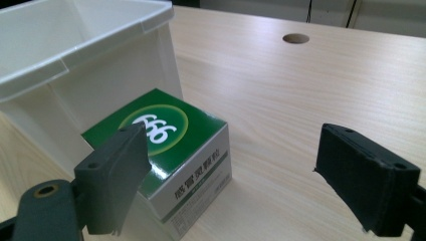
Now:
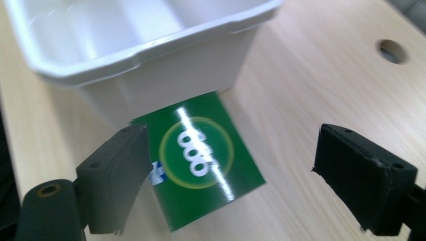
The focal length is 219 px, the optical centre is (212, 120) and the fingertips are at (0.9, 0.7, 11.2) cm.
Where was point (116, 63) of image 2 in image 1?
[47, 66]
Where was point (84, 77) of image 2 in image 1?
[17, 85]
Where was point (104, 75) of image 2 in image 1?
[38, 81]
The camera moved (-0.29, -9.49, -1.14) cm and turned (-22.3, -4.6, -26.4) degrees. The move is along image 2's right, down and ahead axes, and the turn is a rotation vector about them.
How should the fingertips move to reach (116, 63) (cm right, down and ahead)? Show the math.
In image 1: (47, 66)
Lens distortion: small
Without the rotation = (47, 66) rotated by (22.3, 4.6, 26.4) degrees = (103, -117)
Parallax in y = -117 - 63 = -180 px
Pixels from centre = -117 - 120 = -237 px
Depth = (focal length · move down - pixels from centre · move ahead) / parallax = (219 · (-9.49) - (-237) · (-1.14)) / (-180) = (-2078.31 - 270.18) / (-180) = -2348.49 / (-180) = 13.0 cm
Right of the camera = (x - centre x) · depth / focal length = (116 - 212) · 13.0 / 219 = -5.7 cm
Down from the camera = (y - centre y) · depth / focal length = (63 - 120) · 13.0 / 219 = -3.4 cm
From the fingertips = (right, down, depth) - fingertips = (-5.7, -3.4, 13.0) - (0.9, 0.7, 11.2) = (-6.6, -4.1, 1.8) cm
Between the fingers? no
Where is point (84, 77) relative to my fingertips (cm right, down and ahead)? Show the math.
In image 1: (17, 85)
Lens distortion: small
Without the rotation = (17, 85) rotated by (22.3, 4.6, 26.4) degrees = (66, -106)
Parallax in y = -106 - 77 = -183 px
Pixels from centre = -106 - 120 = -226 px
Depth = (focal length · move down - pixels from centre · move ahead) / parallax = (219 · (-9.49) - (-226) · (-1.14)) / (-183) = (-2078.31 - 257.64) / (-183) = -2335.95 / (-183) = 12.8 cm
Right of the camera = (x - centre x) · depth / focal length = (84 - 212) · 12.8 / 219 = -7.5 cm
Down from the camera = (y - centre y) · depth / focal length = (77 - 120) · 12.8 / 219 = -2.5 cm
From the fingertips = (right, down, depth) - fingertips = (-7.5, -2.5, 12.8) - (0.9, 0.7, 11.2) = (-8.4, -3.2, 1.6) cm
Between the fingers? no
